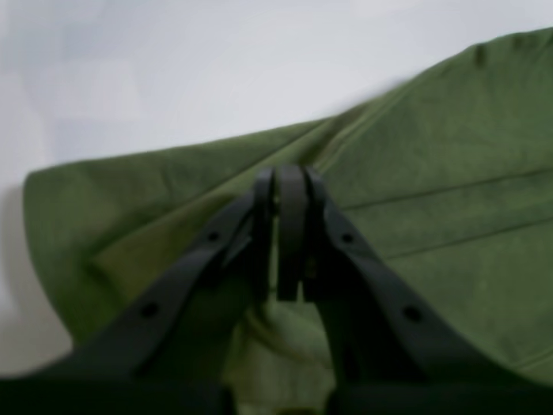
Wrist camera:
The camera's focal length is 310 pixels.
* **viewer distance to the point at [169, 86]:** 0.163 m
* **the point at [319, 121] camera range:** 0.160 m
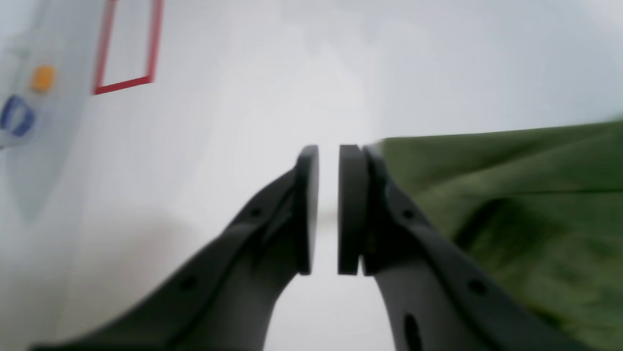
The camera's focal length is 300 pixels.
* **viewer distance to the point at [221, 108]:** 0.315 m
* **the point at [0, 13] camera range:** 0.537 m
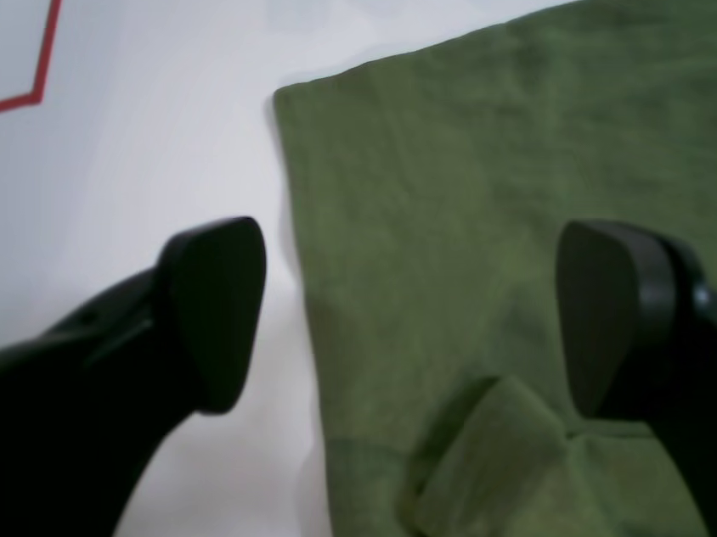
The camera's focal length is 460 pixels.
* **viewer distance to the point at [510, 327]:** 0.186 m
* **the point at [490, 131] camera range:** 0.215 m
